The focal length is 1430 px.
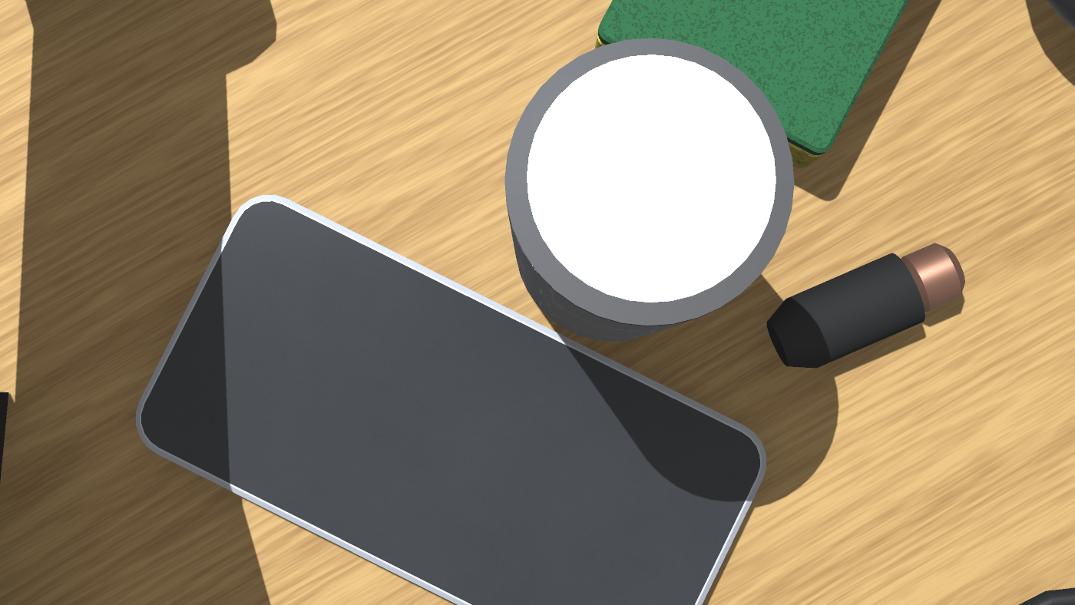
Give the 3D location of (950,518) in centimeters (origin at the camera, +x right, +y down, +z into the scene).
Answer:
(11.2, 5.9, 38.8)

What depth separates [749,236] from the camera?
0.257 m

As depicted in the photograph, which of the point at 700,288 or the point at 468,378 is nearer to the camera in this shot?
the point at 700,288

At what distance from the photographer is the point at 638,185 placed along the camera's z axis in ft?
0.846

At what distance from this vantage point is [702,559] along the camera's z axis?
379 millimetres

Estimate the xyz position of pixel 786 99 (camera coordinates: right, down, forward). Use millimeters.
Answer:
(63, -52, 364)

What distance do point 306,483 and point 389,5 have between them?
0.435ft

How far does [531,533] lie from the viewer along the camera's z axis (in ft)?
1.245

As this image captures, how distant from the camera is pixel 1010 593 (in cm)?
38.7

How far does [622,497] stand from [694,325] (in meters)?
0.051

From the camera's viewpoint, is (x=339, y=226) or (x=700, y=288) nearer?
(x=700, y=288)

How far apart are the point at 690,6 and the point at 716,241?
0.412 feet

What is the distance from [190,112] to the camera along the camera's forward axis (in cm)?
39.3

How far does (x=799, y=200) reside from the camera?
1.287 feet

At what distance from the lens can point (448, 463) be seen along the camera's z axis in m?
0.381

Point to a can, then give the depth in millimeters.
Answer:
(645,188), 258 millimeters

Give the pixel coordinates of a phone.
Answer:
[441, 427]

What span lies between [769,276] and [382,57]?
122 mm
